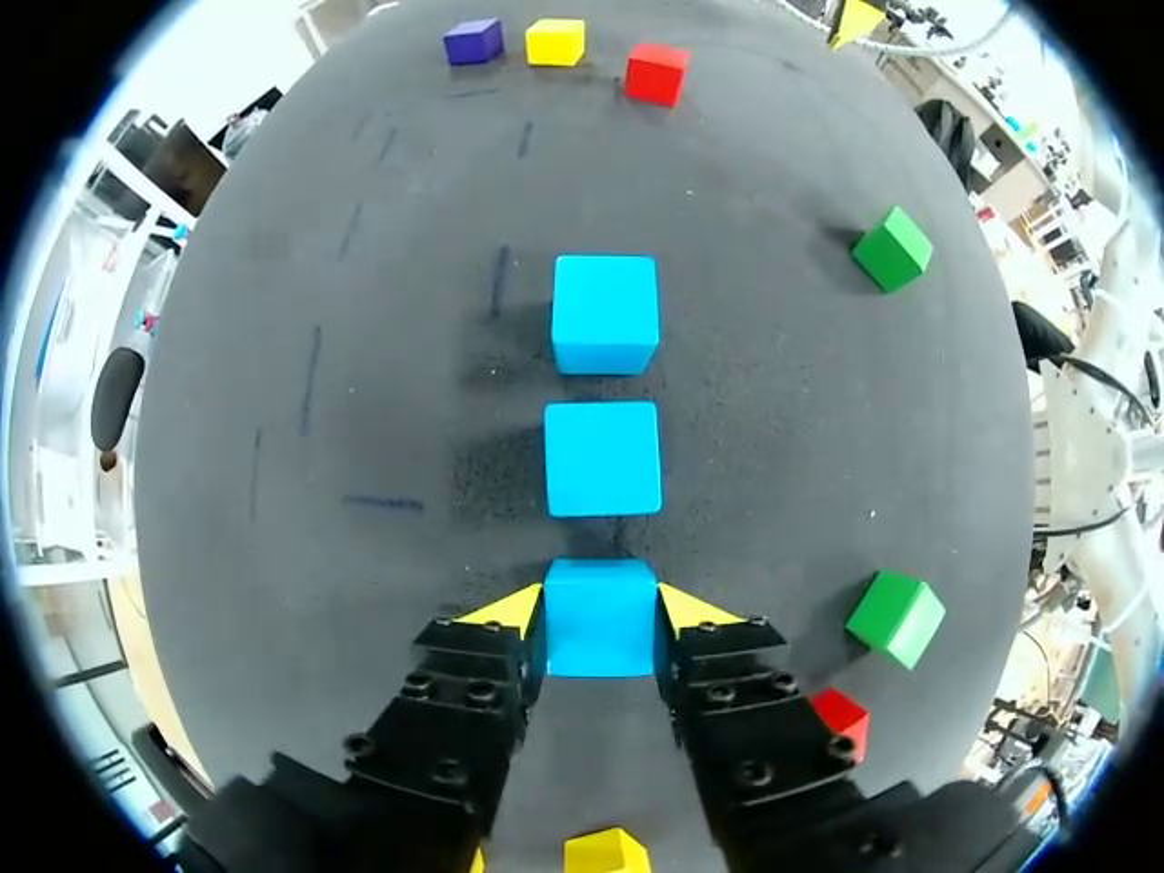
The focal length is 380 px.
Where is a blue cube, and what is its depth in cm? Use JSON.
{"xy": [604, 331], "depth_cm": 10.3}
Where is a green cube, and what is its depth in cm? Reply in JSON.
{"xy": [899, 613], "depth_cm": 10.3}
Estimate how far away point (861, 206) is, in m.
0.151
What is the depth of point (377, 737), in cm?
4.5
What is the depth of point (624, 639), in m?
0.094
